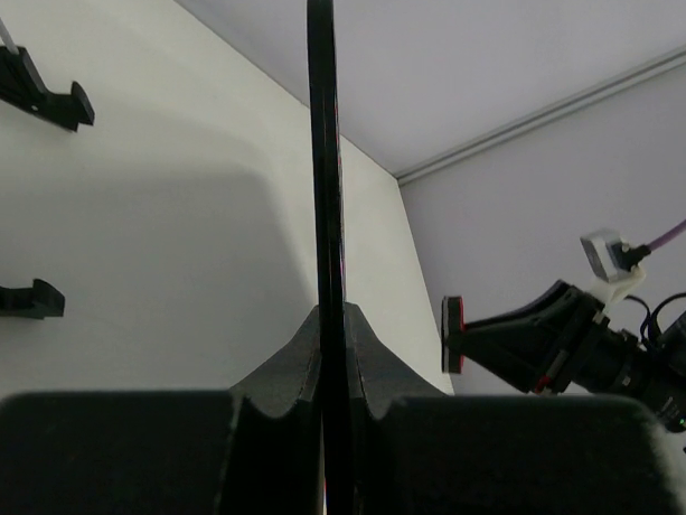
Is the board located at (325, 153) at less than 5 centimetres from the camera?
no
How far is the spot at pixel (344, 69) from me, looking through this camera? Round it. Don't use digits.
seventy-one centimetres
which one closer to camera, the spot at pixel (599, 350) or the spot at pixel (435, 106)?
the spot at pixel (599, 350)
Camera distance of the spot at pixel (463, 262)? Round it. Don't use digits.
one hundred one centimetres
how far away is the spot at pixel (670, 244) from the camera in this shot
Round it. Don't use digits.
eighty-two centimetres
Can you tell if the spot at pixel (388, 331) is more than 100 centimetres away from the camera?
no
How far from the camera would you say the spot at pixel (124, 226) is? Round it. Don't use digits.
thirty-four centimetres
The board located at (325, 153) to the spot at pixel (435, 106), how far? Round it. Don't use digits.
eighty-four centimetres
